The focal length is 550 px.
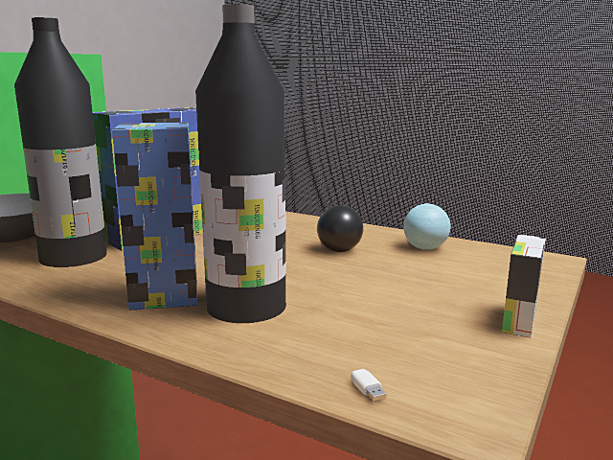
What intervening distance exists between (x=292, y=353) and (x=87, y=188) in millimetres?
382

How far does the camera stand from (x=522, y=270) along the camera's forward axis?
1.748 ft

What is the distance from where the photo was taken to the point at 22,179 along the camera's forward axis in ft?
3.499

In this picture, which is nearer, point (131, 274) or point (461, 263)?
point (131, 274)

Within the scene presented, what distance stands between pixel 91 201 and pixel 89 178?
31 mm

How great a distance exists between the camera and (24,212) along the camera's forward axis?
920 millimetres

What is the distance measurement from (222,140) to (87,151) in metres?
0.281

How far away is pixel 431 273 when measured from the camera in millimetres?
716

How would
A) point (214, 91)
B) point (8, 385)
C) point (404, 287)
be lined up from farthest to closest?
1. point (8, 385)
2. point (404, 287)
3. point (214, 91)

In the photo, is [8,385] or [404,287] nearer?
[404,287]

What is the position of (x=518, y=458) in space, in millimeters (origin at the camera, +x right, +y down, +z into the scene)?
(145, 156, 379)

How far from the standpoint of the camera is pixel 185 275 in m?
0.604

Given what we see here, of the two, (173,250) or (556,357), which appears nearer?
(556,357)

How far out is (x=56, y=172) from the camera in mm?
696

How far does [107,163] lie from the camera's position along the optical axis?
772 mm

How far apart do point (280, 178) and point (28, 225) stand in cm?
46.1

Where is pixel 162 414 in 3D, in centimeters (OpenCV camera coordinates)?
(-47.1, 60.2, 181.0)

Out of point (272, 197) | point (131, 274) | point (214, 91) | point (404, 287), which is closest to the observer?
point (214, 91)

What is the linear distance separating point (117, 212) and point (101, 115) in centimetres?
13.4

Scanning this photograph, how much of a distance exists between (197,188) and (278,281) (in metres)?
0.327

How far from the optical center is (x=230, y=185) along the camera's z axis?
0.534 meters

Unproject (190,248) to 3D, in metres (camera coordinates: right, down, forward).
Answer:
(-0.125, 0.020, 0.597)

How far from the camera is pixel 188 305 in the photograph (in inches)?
24.20
